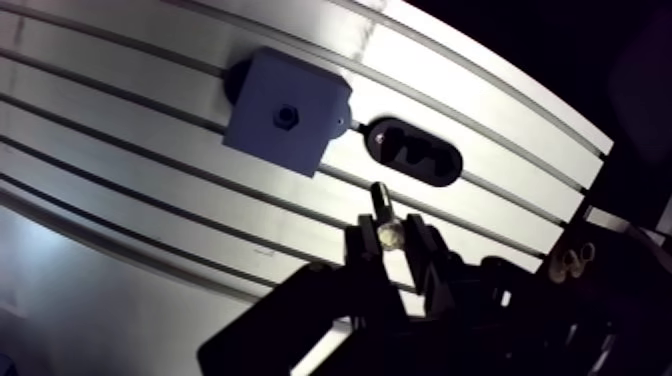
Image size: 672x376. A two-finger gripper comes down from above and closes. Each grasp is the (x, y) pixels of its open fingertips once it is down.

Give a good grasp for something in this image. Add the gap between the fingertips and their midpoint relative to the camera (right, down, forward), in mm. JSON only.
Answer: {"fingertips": [[384, 177], [440, 131]], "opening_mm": 69, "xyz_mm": [86, -35, 355]}

